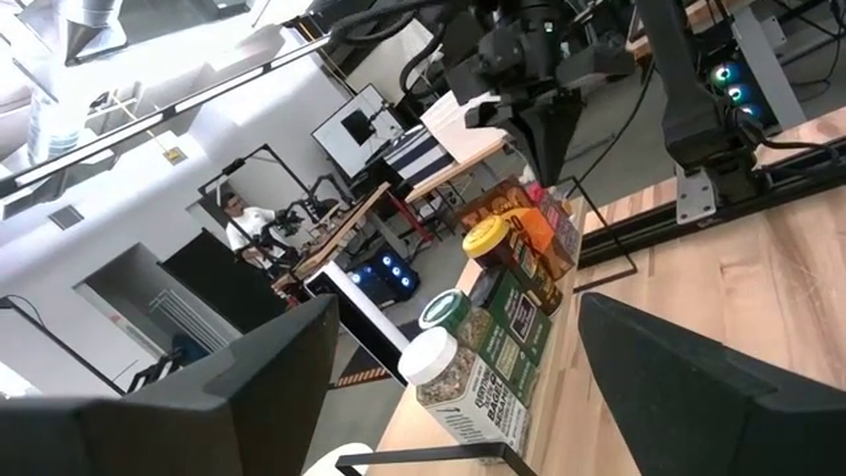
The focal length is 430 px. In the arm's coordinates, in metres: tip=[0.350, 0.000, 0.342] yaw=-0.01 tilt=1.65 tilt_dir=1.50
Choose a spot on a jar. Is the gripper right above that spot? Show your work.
Jar: at (495, 245)
Where the gripper would land: below the picture
Error right in the picture ≈ 0.010 m
Error up in the picture ≈ 0.281 m
Picture right, in the arm's axes = (cos(yaw), sin(yaw)) = (cos(-0.01), sin(-0.01)) = (1.000, -0.010)
Picture up, in the arm's axes = (-sin(yaw), cos(yaw)) = (0.010, 1.000)
Move = error right * picture right + error up * picture up = 0.010 * (1.000, -0.010) + 0.281 * (0.010, 1.000) = (0.013, 0.281) m
Goal = tip + move = (0.350, 0.000) + (0.013, 0.281) = (0.363, 0.281) m
Length of the move = sqrt(0.013^2 + 0.281^2) = 0.281 m
Lined up (within 0.02 m)? 0.281 >= 0.02, so no
